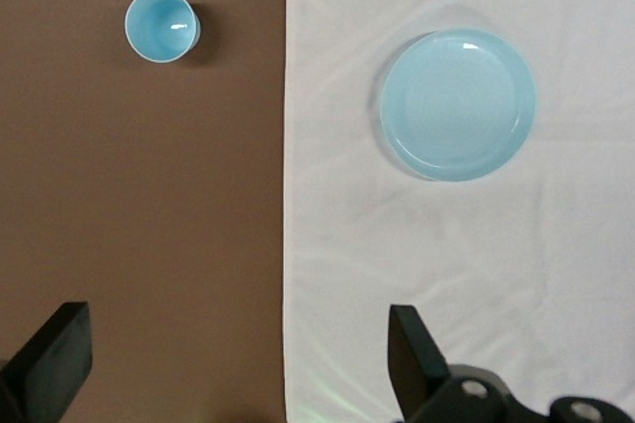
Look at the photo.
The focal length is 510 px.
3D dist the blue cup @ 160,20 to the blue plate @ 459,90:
0.366m
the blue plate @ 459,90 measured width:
0.184m
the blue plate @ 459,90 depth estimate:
0.611m
